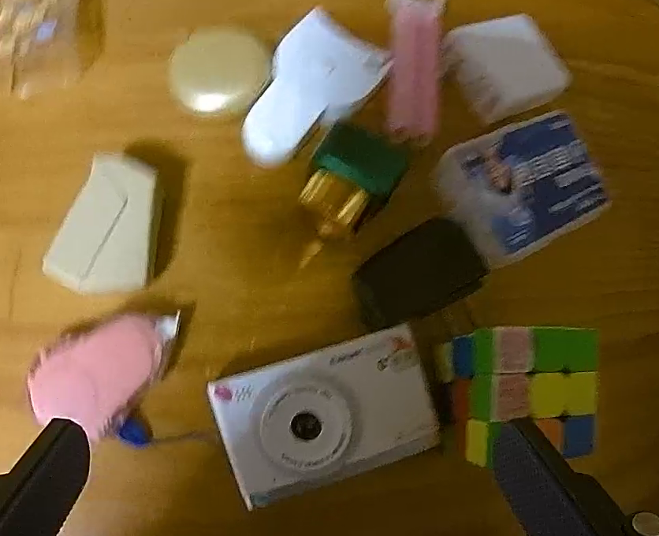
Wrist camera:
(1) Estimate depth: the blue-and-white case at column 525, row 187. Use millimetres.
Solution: 215
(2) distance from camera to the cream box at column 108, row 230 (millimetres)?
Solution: 189
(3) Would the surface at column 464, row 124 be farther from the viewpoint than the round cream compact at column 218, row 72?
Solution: yes
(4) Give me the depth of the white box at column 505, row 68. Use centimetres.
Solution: 23.5
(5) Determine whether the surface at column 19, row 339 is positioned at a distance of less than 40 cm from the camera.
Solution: yes
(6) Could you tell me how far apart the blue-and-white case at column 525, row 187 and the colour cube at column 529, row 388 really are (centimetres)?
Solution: 9.5
